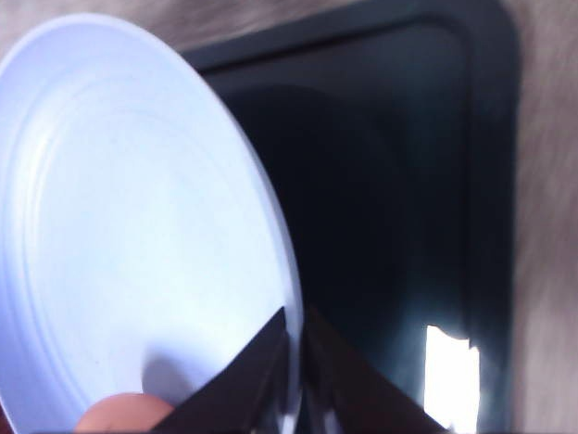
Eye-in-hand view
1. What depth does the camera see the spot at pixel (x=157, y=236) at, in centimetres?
about 16.6 cm
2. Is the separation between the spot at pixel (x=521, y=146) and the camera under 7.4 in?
yes
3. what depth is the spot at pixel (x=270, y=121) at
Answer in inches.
about 6.4 in
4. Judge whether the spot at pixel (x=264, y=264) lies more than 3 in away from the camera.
yes
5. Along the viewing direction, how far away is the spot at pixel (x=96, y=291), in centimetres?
about 19.7 cm
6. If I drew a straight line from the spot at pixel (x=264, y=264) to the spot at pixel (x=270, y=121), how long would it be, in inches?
about 2.4 in
